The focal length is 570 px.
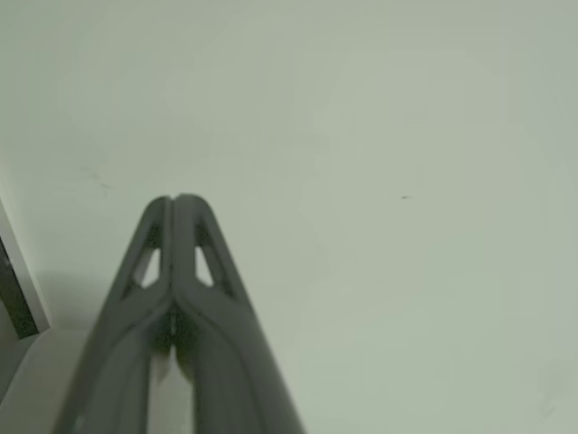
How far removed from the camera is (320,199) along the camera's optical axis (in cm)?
51.9

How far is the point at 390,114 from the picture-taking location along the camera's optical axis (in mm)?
466

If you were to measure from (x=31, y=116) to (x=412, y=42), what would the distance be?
329 mm

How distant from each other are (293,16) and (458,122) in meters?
0.152

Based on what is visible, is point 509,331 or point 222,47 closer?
point 222,47

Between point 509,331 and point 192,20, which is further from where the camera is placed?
point 509,331

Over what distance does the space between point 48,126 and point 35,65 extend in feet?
0.195

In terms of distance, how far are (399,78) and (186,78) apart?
0.163m

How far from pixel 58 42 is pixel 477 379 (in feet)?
1.675

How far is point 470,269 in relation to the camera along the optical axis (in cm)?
53.6

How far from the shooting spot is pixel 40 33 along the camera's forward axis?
44.2 cm

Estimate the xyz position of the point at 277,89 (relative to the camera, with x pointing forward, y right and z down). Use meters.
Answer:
(0.456, -0.009, -0.101)

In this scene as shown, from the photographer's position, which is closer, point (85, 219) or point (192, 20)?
point (192, 20)

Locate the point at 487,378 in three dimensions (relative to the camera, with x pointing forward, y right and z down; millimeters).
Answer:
(609, 190, 158)

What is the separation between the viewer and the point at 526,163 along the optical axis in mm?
475

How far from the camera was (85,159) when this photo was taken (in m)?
0.512

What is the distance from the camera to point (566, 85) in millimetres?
445

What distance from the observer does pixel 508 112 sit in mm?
458

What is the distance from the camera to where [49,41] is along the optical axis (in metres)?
0.445

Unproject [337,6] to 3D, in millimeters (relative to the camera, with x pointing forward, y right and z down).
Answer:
(417, 34, -151)

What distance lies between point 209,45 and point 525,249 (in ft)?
1.010
